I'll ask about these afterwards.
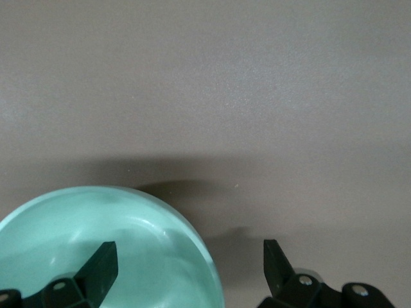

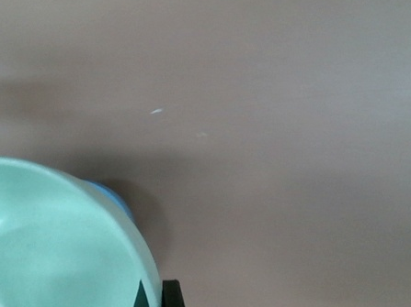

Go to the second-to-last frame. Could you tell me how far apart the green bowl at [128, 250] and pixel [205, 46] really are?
Close to 14.6 centimetres.
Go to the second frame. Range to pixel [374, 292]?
That's 38.6 centimetres.
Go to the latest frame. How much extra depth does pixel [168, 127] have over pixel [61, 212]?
About 24.0 centimetres further away.
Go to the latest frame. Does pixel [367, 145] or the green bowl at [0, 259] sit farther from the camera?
Pixel [367, 145] is further away.
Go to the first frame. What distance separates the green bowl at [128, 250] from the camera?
16.7 centimetres from the camera.
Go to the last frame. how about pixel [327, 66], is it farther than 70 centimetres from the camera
no
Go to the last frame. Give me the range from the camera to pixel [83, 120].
That's 41.7 centimetres.
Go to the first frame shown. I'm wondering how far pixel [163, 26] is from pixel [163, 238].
~13.9 centimetres
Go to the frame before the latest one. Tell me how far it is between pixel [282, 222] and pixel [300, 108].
Around 7.9 centimetres, point to point.
